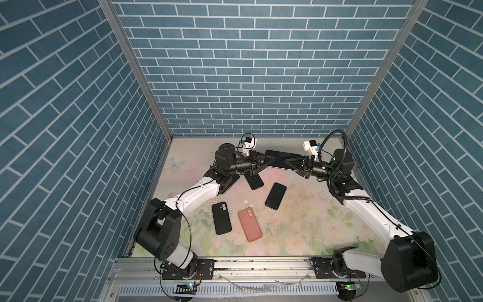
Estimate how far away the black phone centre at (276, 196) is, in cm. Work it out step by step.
Real span ≈ 14.9 cm
Edges: (270, 208), (281, 183)
Apparent span = sqrt((281 - 270)^2 + (208 - 183)^2) = 27 px
Focal length ≈ 190 px
Depth = focal length * real span / apparent span = 190 * 14.9 / 27 = 104.9 cm
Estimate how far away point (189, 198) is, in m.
0.51
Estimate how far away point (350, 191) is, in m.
0.58
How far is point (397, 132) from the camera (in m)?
0.84
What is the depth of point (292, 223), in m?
0.88
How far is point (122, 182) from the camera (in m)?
0.82
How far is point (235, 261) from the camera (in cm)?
78.6
